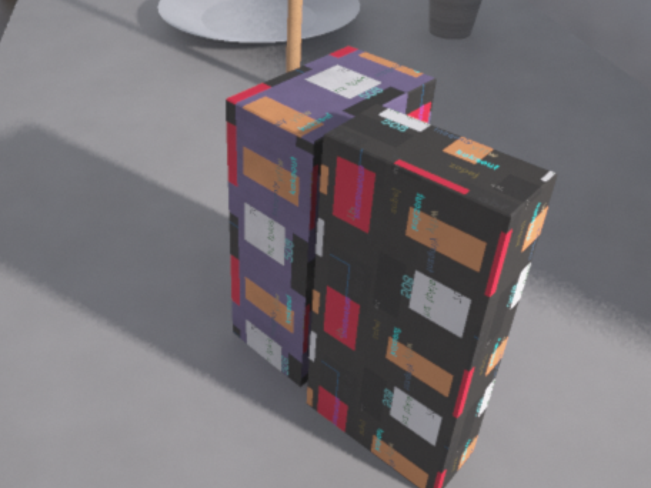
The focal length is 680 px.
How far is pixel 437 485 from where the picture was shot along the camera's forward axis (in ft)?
1.177

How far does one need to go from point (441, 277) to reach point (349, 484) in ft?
0.472

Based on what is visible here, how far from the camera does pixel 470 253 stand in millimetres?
271

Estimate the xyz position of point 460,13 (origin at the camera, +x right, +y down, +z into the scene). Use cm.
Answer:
(16.1, -27.7, 81.9)

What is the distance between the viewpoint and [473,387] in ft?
1.057

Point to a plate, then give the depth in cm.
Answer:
(256, 7), 89.7 cm

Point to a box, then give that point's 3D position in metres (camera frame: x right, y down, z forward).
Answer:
(417, 286), at (0.039, 0.018, 0.299)

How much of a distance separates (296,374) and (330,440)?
0.043 meters

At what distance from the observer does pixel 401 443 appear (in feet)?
1.186

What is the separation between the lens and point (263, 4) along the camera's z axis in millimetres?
907

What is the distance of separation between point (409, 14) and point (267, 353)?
627 mm

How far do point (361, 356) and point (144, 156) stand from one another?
34.2 cm

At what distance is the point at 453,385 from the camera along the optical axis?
0.315 meters

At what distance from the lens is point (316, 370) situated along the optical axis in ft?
1.253

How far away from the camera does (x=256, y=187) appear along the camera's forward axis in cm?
35.3

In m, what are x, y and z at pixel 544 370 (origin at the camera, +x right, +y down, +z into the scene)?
(0.133, 0.076, 0.441)
